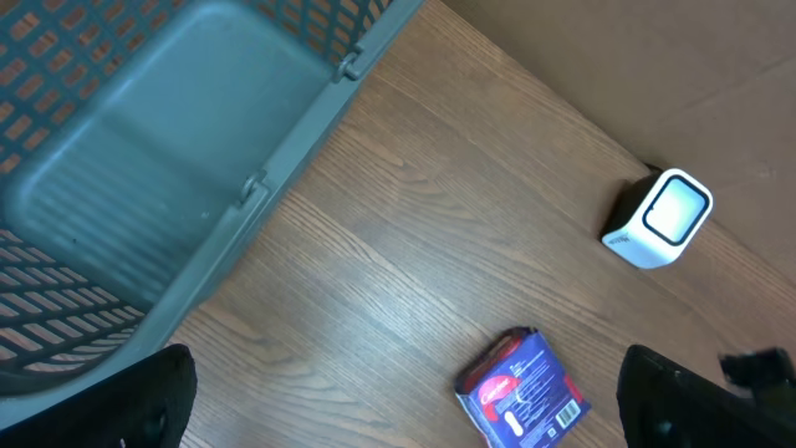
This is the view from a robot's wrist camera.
The gripper must shift which way to line up with the package at [520, 398], left or right? Tell me briefly.
The side of the gripper that the package at [520, 398] is on is the right.

How far does the hand need to go straight ahead to be even with the package at [520, 398]? [inches] Tell me briefly.
To be level with the package at [520, 398], the gripper must still advance 10.4 inches.

